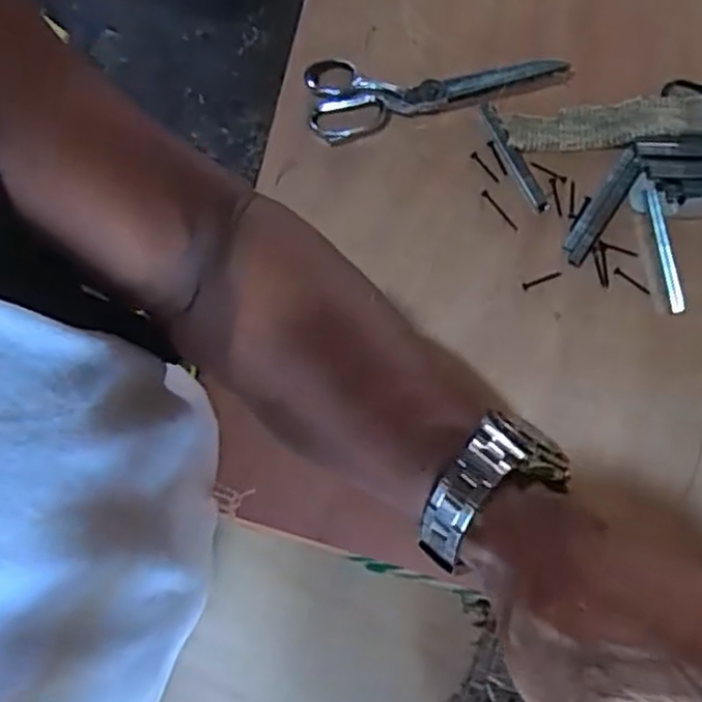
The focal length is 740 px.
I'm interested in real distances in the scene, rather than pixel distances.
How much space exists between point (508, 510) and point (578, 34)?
1.931 feet

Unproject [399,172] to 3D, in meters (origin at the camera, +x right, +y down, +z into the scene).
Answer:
(0.047, -0.166, 0.666)

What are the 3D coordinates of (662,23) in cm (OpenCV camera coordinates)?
(31.5, -33.2, 68.1)

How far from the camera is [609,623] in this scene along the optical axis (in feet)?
0.836

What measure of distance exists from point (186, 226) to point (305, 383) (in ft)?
0.285

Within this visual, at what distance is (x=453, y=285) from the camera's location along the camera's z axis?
2.127ft

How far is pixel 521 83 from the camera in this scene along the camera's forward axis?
0.650 meters

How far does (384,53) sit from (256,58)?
0.847 meters

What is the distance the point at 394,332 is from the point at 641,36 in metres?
0.534

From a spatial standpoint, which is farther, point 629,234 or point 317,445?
point 629,234

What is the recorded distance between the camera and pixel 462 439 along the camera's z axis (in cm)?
30.8

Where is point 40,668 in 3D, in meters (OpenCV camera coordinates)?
(-0.122, 0.124, 0.339)

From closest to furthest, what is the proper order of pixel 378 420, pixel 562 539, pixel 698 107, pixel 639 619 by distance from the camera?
pixel 639 619, pixel 562 539, pixel 378 420, pixel 698 107

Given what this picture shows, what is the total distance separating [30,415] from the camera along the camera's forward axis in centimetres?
26.9

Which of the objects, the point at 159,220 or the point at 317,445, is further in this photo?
the point at 317,445

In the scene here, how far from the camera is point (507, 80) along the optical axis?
644 mm

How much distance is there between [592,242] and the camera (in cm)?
62.3

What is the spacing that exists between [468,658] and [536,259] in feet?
1.211

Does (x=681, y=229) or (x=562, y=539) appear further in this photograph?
(x=681, y=229)

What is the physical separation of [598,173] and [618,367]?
0.174m

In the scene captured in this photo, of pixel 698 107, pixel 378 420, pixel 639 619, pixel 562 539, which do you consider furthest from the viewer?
pixel 698 107

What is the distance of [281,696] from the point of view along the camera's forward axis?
47.1 centimetres

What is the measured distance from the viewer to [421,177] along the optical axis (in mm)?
661
